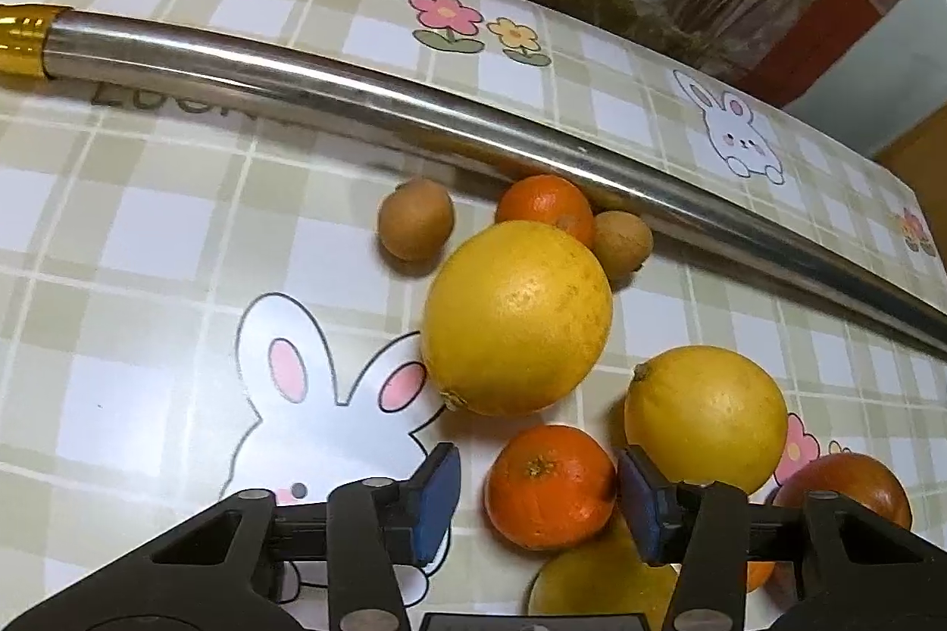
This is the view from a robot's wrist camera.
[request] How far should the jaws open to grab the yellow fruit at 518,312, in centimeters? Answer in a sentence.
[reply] Edge to edge, the yellow fruit at 518,312 spans 5.5 cm.
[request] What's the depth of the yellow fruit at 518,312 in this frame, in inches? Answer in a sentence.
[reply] The yellow fruit at 518,312 has a depth from the camera of 5.9 in.
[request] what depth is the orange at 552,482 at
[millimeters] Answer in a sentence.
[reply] Along the camera's viewing axis, the orange at 552,482 is 154 mm out.
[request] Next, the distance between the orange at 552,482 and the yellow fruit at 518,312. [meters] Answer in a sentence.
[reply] The real-world distance between the orange at 552,482 and the yellow fruit at 518,312 is approximately 0.049 m.
